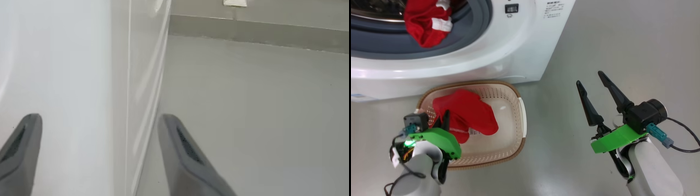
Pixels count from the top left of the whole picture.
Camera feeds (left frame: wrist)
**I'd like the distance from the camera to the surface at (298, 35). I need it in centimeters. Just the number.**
104.6

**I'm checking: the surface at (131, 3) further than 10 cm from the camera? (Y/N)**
Y

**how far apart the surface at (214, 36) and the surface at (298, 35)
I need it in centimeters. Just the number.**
24.7

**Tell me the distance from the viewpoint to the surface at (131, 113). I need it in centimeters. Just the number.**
30.4

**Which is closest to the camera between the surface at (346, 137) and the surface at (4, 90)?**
surface at (4, 90)

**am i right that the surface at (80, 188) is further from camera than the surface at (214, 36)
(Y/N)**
N

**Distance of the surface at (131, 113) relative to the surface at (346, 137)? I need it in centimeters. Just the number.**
63.3

